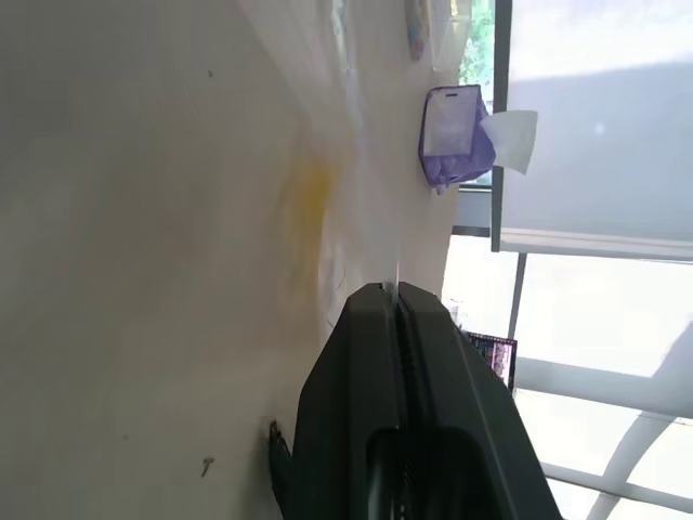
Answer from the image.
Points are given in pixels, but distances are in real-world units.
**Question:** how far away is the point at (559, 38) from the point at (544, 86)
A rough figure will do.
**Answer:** 10 cm or so.

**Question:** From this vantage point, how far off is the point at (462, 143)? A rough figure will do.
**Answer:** Maybe 49 cm.

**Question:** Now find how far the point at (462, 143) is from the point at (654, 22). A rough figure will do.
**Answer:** Approximately 54 cm.

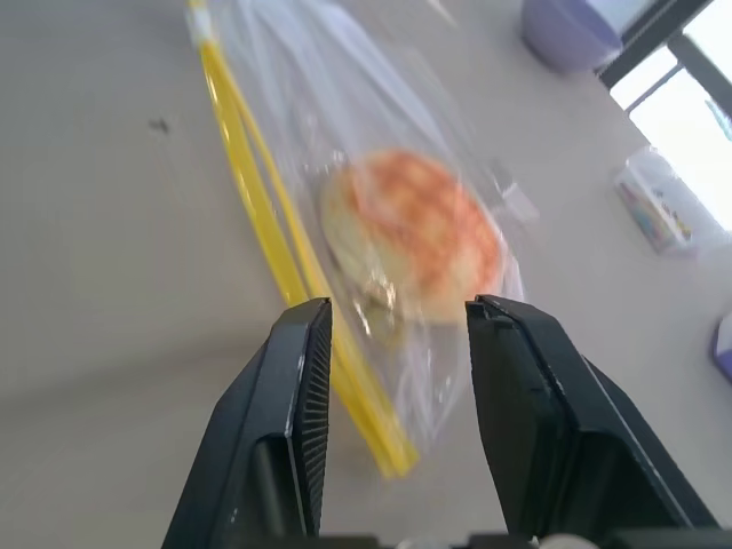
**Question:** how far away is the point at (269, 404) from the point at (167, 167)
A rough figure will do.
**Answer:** 16 cm or so.

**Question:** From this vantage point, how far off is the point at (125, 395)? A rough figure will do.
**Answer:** Maybe 14 cm.

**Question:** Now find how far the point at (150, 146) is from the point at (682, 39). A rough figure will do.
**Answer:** Approximately 90 cm.

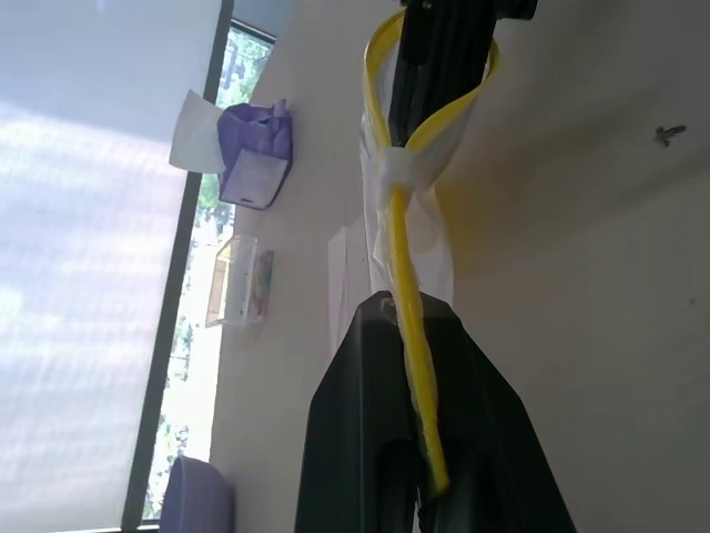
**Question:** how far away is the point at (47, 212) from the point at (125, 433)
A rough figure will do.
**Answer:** 41 cm or so.

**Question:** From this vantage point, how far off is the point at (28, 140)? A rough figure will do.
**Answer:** Maybe 78 cm.

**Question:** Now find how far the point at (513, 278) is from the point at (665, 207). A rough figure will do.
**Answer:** Approximately 6 cm.

